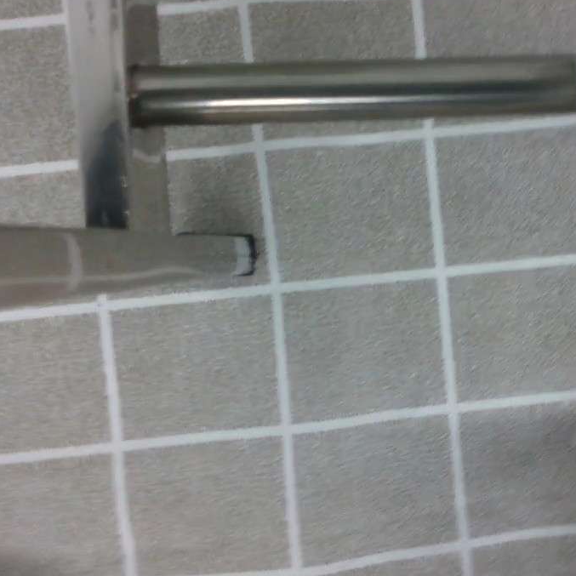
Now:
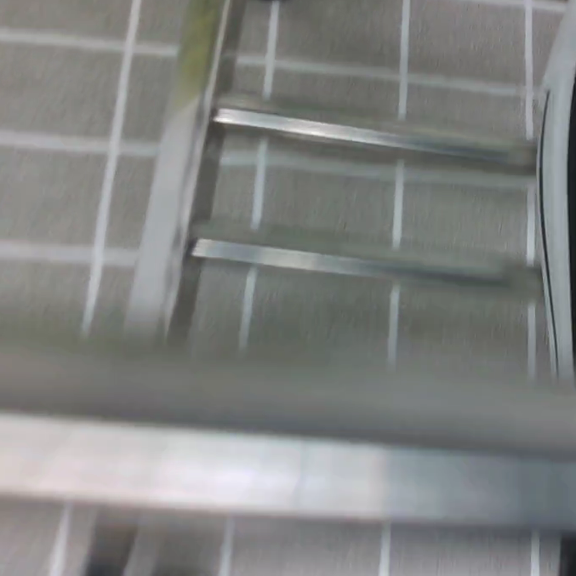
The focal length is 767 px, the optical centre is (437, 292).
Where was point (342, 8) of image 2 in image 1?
out of view
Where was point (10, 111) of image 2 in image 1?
out of view
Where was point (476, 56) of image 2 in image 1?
out of view
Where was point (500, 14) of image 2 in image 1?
out of view
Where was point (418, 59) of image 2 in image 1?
out of view
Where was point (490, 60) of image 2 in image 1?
out of view
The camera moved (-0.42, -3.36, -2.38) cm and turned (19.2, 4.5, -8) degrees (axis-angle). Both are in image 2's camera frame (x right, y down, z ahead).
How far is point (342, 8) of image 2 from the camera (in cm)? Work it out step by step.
Match in image 1: out of view, so can't triangulate
Depth: about 30.2 cm
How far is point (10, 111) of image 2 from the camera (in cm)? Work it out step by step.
Match in image 1: out of view, so can't triangulate
Depth: about 27.1 cm
